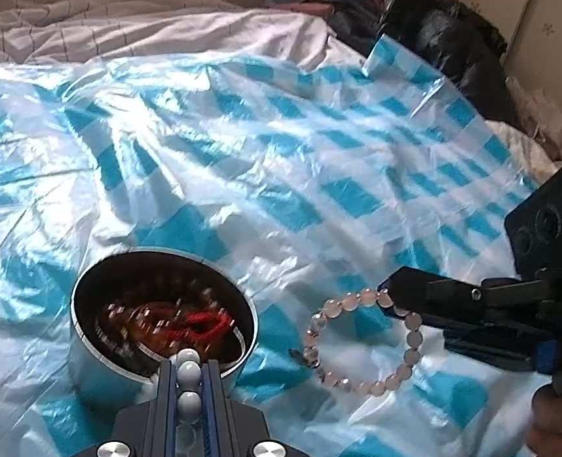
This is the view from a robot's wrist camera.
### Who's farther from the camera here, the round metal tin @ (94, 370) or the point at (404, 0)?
The point at (404, 0).

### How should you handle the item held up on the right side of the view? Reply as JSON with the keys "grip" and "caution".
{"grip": "light pinch", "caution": "avoid pulling hard, as the string could snap"}

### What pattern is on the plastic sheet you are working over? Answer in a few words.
Blue and white checks

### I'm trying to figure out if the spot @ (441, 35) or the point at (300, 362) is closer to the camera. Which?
The point at (300, 362).

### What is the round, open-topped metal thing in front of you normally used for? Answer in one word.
Storage

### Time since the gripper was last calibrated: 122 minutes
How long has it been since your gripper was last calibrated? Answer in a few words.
122 minutes

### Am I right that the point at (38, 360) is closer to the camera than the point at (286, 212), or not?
Yep.

